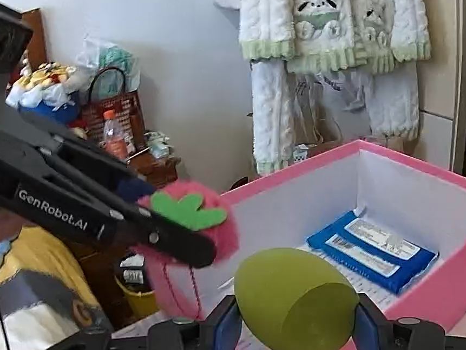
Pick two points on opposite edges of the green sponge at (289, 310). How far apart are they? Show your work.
Real size: about 3.5 cm
Opposite edges: (271, 348), (317, 256)
Size in pixels = sqrt((317 - 271)^2 + (348 - 256)^2) = 103 px
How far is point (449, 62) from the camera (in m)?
1.140
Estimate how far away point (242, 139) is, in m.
1.709
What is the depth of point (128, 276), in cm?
106.8
